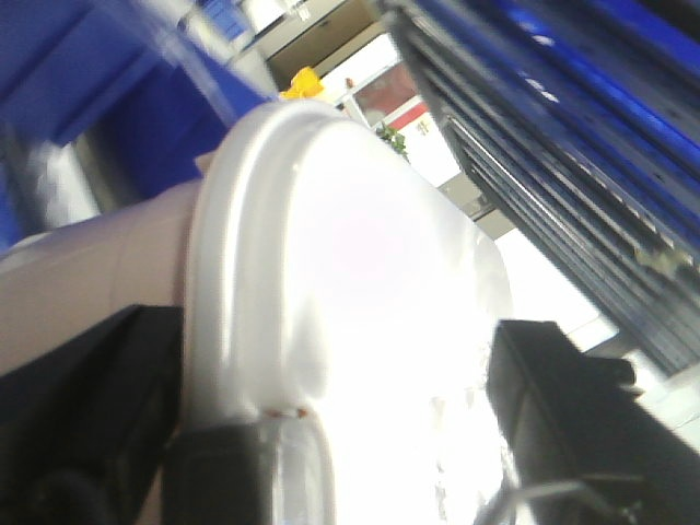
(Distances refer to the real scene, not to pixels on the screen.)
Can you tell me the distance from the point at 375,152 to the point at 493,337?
73 millimetres

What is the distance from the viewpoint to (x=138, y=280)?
14.4cm

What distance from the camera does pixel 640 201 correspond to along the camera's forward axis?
80.1cm

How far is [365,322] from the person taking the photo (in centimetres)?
14.7

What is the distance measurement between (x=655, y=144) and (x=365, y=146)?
558 millimetres

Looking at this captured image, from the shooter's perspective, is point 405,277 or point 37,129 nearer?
point 405,277

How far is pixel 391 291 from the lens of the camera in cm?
16.1

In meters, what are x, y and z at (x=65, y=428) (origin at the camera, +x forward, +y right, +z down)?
(0.080, -0.040, 0.028)

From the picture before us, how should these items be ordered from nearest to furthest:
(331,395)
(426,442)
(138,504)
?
(138,504) < (331,395) < (426,442)

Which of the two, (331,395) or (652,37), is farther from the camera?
(652,37)

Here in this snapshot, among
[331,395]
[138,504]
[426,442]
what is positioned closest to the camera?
[138,504]

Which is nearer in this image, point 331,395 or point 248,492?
point 248,492

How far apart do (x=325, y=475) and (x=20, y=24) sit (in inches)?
19.70

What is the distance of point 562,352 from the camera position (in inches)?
3.85

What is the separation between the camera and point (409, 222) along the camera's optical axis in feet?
0.58

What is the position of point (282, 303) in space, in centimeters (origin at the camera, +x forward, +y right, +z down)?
(12.0, -1.2, 1.5)

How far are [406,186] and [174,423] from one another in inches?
4.22

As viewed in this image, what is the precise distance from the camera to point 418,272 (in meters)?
0.18

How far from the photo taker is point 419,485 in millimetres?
155

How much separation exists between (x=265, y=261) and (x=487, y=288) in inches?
5.26

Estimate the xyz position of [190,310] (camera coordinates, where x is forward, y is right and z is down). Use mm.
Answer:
(114, -31, 15)

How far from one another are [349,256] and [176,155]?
1.893ft

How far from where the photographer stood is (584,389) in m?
0.09
